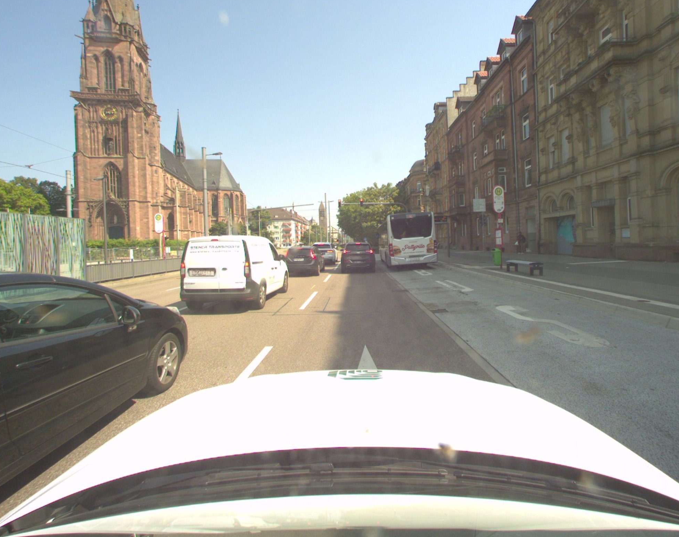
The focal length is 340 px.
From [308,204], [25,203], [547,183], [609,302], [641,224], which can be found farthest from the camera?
[25,203]

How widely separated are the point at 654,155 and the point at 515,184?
1243 centimetres

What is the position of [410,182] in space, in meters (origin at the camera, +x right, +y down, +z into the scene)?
(16.35, -19.32, 74.99)

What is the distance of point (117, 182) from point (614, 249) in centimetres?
8109

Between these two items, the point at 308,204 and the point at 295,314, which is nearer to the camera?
the point at 295,314

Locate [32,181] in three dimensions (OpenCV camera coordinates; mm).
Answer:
(-67262, -18875, 74728)

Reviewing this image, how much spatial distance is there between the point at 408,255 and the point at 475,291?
26.3 ft

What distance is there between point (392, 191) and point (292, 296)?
70.5m

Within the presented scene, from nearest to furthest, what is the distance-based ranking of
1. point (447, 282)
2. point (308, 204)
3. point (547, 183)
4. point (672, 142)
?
point (447, 282) → point (672, 142) → point (547, 183) → point (308, 204)

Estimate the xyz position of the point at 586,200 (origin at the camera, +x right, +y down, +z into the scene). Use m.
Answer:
(13.91, -3.75, 18.19)

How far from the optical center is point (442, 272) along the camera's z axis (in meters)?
15.5

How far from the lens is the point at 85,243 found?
45.7 ft

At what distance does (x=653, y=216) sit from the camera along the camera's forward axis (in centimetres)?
1413

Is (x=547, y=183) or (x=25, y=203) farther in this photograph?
(x=25, y=203)

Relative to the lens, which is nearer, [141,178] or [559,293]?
[559,293]

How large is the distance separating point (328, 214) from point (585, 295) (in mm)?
60086

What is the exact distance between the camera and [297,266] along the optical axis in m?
16.0

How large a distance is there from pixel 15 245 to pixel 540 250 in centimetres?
2754

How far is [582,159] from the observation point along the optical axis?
1812 centimetres

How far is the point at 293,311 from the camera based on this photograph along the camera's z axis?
7.79 m

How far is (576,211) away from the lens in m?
19.4

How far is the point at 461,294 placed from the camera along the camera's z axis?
9.22 metres

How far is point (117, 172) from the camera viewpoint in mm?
68708
